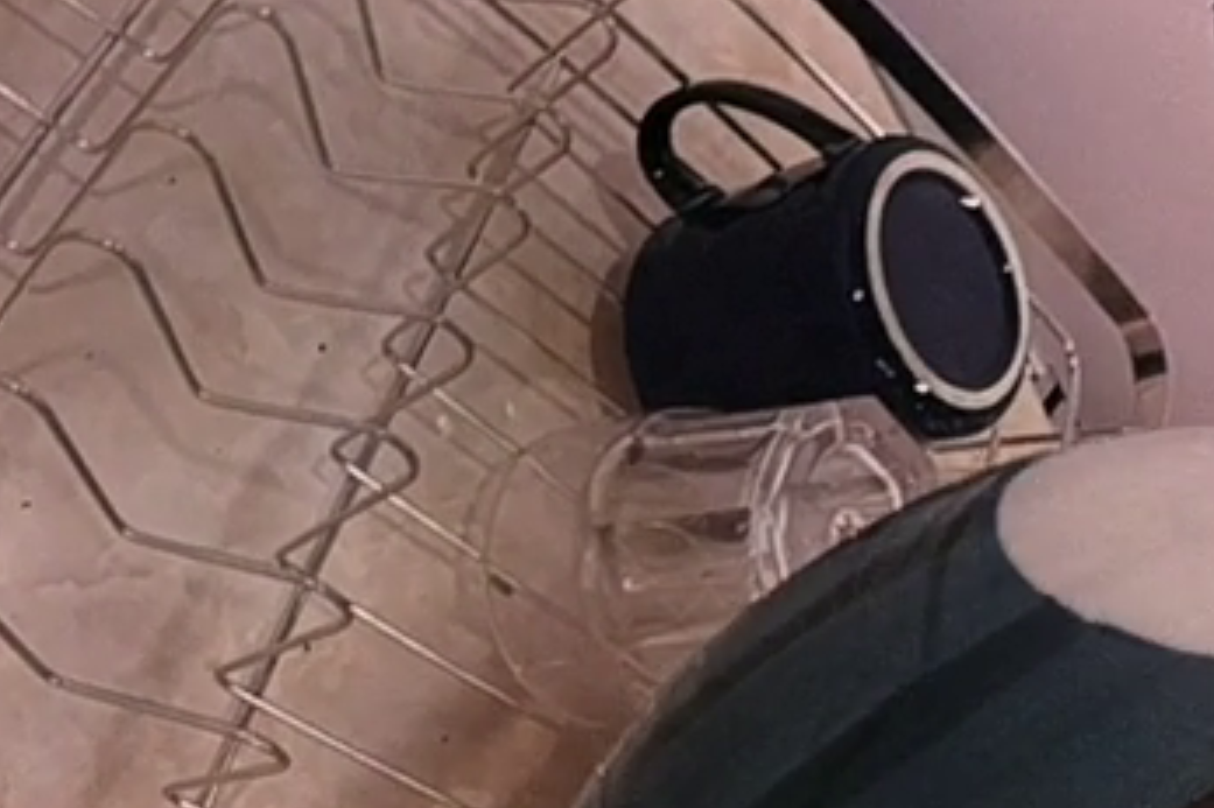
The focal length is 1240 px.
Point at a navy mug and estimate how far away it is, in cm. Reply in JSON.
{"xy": [858, 274], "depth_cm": 29.4}
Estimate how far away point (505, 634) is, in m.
0.34
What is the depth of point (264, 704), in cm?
29.3
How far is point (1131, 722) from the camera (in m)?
0.06
